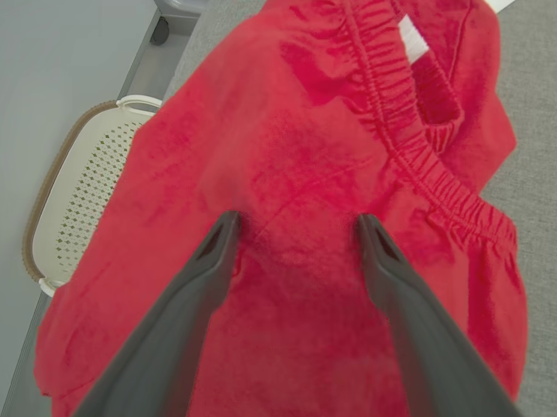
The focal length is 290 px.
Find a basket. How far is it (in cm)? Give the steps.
Position in the image: (86, 169)
Endpoints: (32, 277), (126, 96)
Apparent span = √((126 − 32)² + (277 − 96)²) = 204 px
Real span ≈ 32.1 cm
Distance from the camera = focal length × real span / apparent span = 290 × 32.1 / 204 = 45.6 cm
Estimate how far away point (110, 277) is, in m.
0.126
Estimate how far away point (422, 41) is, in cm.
13.2
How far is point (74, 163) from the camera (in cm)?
47.5
